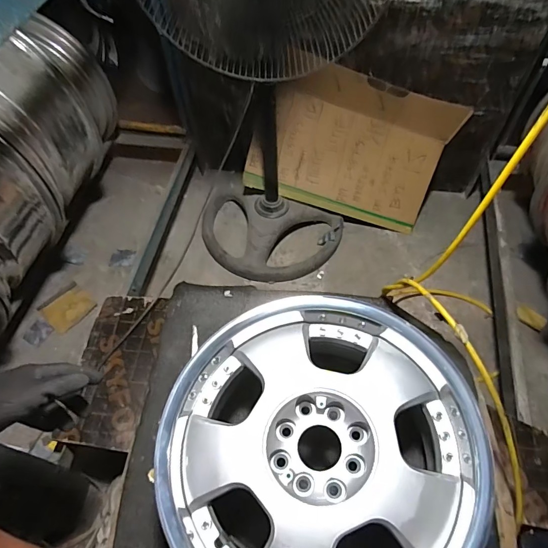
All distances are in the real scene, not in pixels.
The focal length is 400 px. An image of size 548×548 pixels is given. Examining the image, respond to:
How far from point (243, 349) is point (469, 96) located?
88.9 centimetres

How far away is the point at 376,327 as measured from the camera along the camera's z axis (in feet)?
1.987

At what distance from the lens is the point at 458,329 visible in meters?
0.568

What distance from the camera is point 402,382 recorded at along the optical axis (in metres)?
0.555

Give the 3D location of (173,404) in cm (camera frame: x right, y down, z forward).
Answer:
(-13.2, 17.3, 51.4)

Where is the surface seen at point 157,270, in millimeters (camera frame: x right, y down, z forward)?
(-329, -6, 1133)

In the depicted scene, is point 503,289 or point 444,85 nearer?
point 503,289

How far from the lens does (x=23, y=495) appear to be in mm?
633

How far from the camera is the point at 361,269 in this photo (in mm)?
1142

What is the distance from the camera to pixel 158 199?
134.2 centimetres

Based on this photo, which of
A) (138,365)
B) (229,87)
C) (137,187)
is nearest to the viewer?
(138,365)

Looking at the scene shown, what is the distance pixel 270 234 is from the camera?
3.723 feet

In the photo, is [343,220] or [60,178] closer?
[60,178]

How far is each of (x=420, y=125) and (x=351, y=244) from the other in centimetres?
36.8

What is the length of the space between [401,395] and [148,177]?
1.160m

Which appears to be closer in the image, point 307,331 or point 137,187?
point 307,331

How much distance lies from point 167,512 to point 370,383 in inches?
11.87

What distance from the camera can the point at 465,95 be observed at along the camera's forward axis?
3.356ft

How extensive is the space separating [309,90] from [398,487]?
952 mm

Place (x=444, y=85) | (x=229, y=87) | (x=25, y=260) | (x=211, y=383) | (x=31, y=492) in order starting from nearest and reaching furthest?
(x=211, y=383) < (x=31, y=492) < (x=25, y=260) < (x=444, y=85) < (x=229, y=87)

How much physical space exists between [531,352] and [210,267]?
2.882ft

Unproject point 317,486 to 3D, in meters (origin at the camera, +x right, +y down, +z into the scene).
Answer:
(0.056, 0.274, 0.491)

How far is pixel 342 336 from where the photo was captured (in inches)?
23.81
